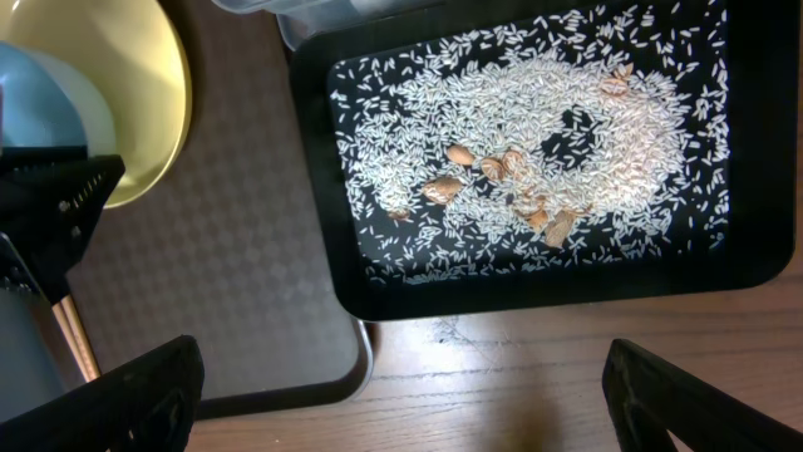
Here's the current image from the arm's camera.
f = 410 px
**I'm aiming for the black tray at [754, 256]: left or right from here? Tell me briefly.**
The black tray at [754, 256]? right.

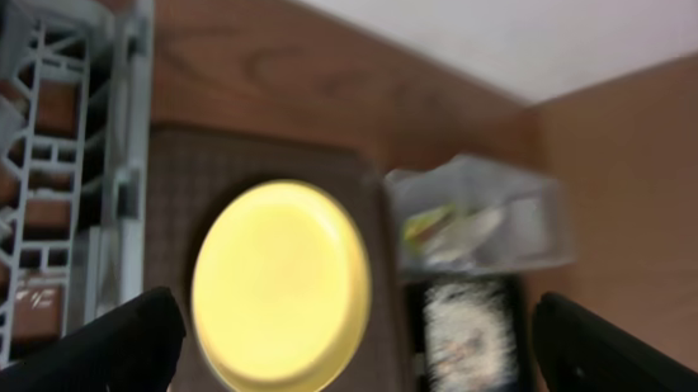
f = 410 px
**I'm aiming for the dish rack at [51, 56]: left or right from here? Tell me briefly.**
The dish rack? left.

